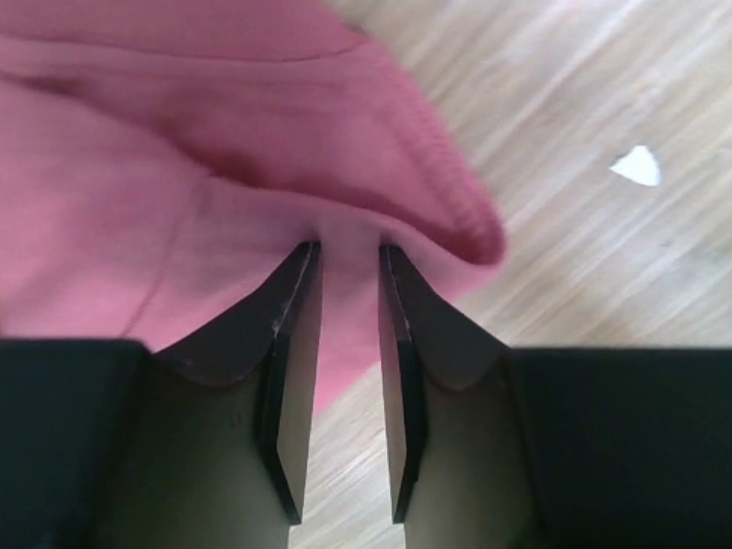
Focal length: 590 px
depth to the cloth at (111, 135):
14.0 cm
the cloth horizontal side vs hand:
left
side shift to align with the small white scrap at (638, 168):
7.6 cm to the right
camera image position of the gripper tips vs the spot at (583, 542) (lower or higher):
higher
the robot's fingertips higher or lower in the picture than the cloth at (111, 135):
lower
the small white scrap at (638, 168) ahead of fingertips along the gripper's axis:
2.1 cm
